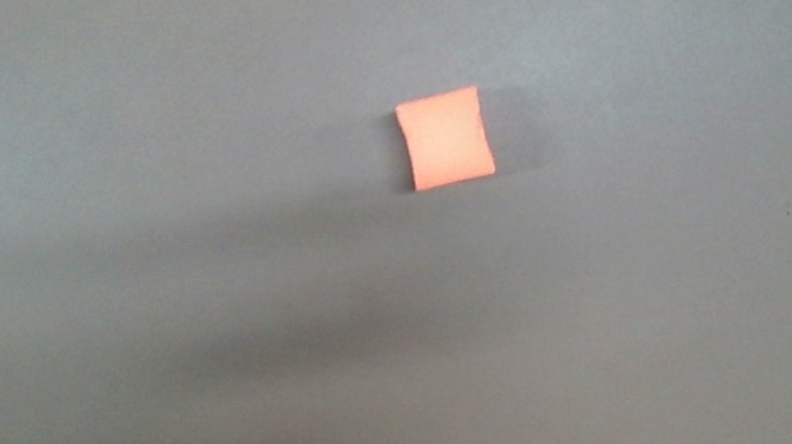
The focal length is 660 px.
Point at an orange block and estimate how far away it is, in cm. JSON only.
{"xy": [439, 124], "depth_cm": 47.8}
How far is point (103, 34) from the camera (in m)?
0.510
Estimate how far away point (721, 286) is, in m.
0.556
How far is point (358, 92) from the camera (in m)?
0.522
